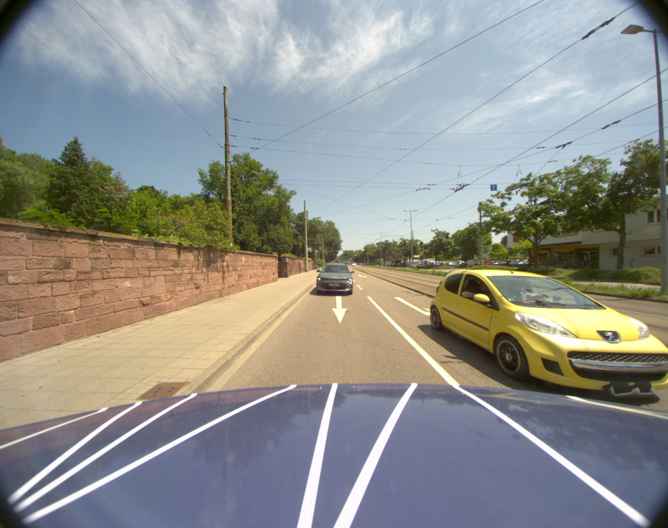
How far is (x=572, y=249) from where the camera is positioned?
1207 inches

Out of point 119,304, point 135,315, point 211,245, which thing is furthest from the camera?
point 211,245

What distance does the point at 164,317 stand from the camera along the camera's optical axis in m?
6.24

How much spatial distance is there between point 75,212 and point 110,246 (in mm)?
26330

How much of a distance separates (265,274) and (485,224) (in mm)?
28492

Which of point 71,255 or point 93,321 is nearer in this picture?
point 71,255

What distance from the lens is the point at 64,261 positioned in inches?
157

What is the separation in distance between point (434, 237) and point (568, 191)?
3219 centimetres

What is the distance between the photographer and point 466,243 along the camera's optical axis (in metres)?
50.5

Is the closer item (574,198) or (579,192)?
(579,192)

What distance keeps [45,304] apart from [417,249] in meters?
72.8

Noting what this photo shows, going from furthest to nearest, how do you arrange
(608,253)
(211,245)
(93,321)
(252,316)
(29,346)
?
(608,253) → (211,245) → (252,316) → (93,321) → (29,346)

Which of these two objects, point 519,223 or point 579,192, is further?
point 519,223

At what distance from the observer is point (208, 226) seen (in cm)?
822

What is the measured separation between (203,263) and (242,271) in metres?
3.29

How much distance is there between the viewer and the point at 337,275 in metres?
11.7

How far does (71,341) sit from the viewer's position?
4.07 m

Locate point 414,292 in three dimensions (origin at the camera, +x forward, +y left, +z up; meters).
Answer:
(13.55, -4.57, -1.51)

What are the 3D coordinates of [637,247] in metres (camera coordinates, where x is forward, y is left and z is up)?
(23.97, -30.84, 1.99)

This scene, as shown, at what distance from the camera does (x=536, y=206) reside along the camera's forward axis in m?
26.3

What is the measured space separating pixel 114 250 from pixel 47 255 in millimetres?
1112

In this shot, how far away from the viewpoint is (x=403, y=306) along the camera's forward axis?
931cm

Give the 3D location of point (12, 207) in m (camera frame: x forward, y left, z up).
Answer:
(22.19, 30.55, 5.59)
